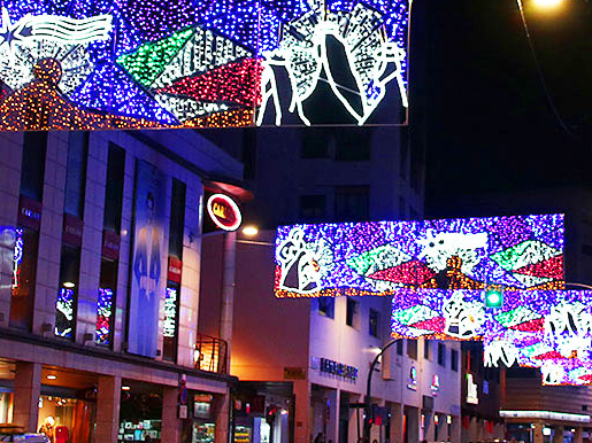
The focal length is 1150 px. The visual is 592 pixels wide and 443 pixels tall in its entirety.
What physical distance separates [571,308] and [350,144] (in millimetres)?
32131

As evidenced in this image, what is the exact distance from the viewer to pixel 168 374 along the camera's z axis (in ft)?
143

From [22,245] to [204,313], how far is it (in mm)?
18824

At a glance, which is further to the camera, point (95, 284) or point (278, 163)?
point (278, 163)

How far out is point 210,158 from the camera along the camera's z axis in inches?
1919

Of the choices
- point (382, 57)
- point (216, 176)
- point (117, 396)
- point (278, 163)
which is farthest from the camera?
point (278, 163)

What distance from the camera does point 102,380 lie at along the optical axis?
39.8m

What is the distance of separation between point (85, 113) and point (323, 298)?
138 feet

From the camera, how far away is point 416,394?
74.7 meters

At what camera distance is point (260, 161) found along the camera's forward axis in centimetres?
7228

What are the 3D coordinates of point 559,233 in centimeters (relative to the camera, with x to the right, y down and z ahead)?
(786, 36, 3448)

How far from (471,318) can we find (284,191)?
32725 mm

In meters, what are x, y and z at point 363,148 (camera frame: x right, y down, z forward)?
(4.23, -4.56, 71.99)

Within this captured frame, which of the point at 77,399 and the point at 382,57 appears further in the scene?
the point at 77,399

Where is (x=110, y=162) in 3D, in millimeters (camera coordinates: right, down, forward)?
(-6555, -2095, 40534)

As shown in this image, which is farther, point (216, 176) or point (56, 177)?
point (216, 176)

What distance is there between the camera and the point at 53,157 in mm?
36508

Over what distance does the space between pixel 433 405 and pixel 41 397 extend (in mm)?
43966

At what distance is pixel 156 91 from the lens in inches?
674

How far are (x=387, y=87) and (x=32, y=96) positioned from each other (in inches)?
217

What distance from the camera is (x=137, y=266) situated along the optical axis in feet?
137

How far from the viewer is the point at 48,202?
3623 cm

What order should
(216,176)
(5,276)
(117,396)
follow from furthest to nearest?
1. (216,176)
2. (117,396)
3. (5,276)
